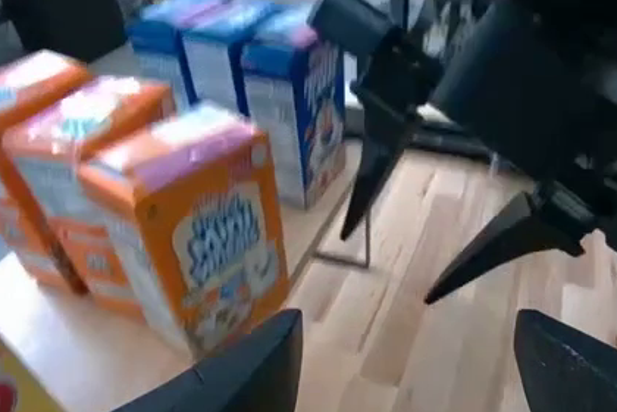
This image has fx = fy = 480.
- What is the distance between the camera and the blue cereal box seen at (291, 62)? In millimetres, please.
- 289 mm
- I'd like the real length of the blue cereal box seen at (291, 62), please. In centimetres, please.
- 13.5 cm
